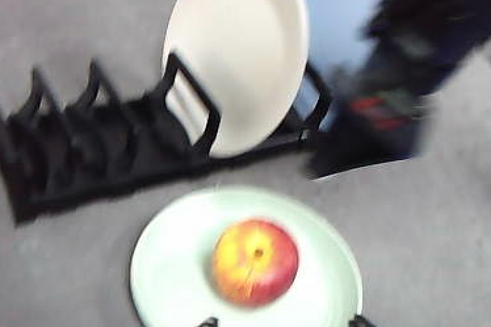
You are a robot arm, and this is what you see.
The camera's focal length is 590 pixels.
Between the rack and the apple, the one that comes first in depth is the apple.
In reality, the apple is 7.1 centimeters wide.
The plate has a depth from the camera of 49.8 centimeters.
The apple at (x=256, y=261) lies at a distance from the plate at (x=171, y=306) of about 8.6 centimeters.
